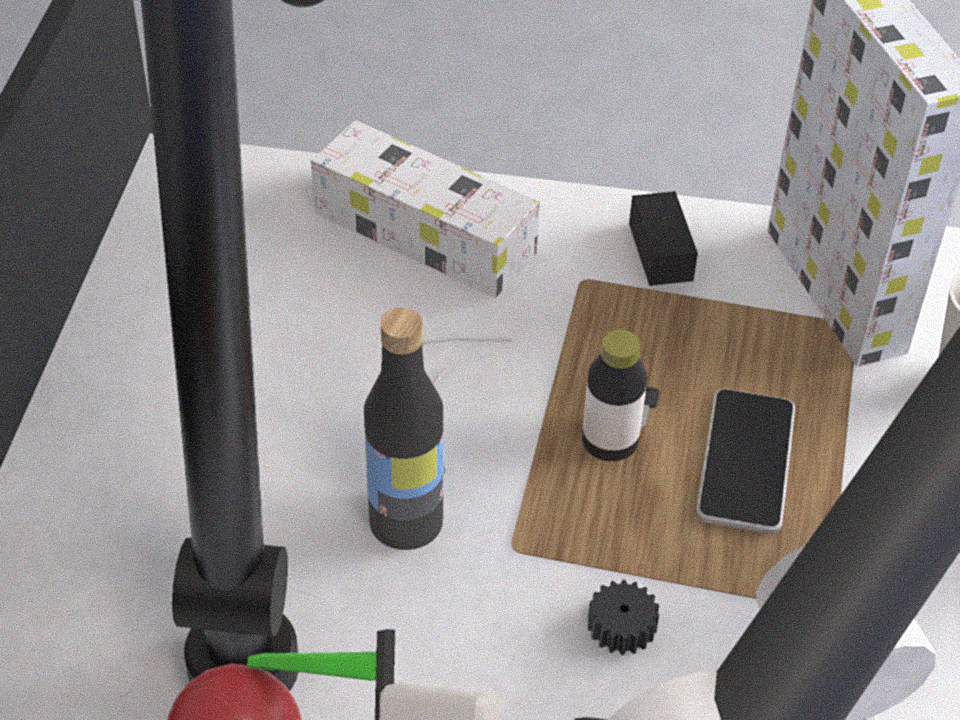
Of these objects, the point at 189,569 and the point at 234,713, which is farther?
the point at 189,569

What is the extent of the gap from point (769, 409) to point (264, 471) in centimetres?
43.0

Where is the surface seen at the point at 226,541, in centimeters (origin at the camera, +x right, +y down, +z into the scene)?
(-17.0, 12.1, 113.6)

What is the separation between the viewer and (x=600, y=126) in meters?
2.666

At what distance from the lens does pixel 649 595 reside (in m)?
1.299

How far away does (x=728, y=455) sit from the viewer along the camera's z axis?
1.411 m

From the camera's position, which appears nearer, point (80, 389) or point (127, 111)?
point (80, 389)

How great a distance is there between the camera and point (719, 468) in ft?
4.600

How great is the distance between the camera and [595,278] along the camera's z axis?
5.131 ft

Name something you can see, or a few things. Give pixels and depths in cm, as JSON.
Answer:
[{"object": "block", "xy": [663, 238], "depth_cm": 154.6}, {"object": "phone", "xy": [746, 461], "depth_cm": 140.7}]

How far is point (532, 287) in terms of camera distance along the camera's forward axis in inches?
61.20

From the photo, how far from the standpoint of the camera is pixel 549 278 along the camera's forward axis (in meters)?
1.563

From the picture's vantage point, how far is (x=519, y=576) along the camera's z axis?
1.337 m

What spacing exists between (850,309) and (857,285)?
3.1cm

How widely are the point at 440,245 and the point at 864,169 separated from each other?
0.384 meters

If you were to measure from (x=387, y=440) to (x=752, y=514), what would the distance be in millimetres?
317

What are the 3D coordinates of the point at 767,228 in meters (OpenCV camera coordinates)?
(0.272, -0.125, 1.608)

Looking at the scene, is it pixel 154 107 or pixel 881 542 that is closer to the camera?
pixel 881 542
